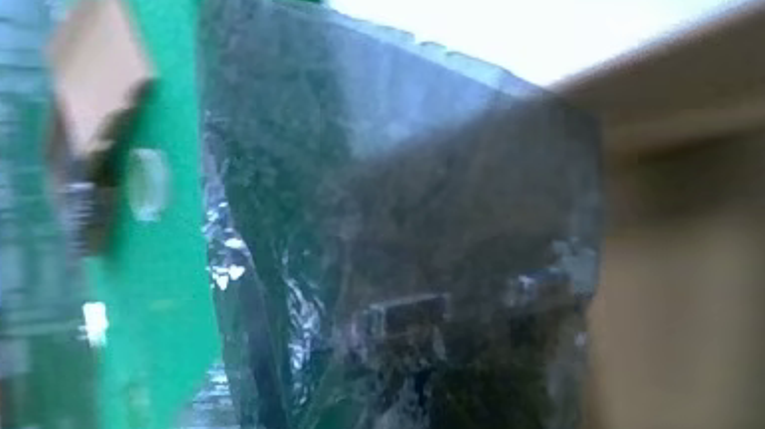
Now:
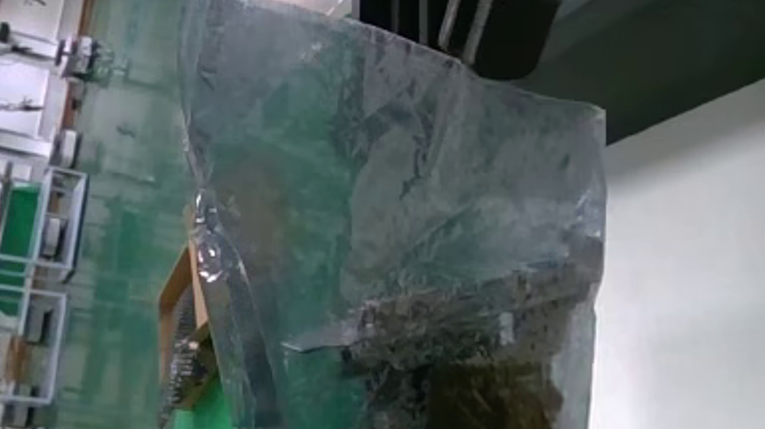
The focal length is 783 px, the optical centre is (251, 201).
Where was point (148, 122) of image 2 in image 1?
[22, 5]
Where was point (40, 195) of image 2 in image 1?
out of view
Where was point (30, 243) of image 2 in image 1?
out of view
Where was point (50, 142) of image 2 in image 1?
out of view
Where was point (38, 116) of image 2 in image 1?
out of view
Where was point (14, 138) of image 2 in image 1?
out of view
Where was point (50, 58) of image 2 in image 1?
out of view
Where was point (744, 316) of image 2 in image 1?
out of view
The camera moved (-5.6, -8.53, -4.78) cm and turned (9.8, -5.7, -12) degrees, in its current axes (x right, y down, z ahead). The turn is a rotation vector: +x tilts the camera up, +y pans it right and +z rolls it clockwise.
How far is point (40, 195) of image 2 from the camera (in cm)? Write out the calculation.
In image 1: out of view, so can't triangulate
Depth by eye ≈ 645.4 cm
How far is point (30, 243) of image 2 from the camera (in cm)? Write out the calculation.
In image 1: out of view, so can't triangulate
Depth by eye ≈ 635.1 cm
